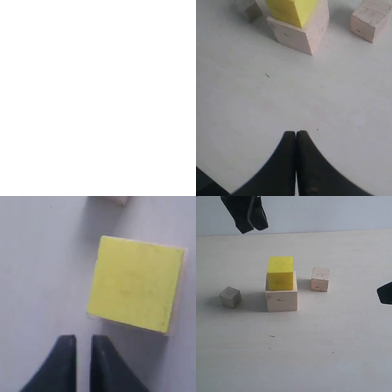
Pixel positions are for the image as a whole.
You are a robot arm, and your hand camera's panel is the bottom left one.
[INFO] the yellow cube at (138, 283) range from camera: 8.9 inches
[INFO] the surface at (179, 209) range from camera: 13.8 inches
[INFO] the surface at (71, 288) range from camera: 15.0 inches
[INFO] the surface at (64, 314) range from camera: 15.2 inches
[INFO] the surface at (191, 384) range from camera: 14.0 inches
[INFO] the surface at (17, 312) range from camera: 15.7 inches
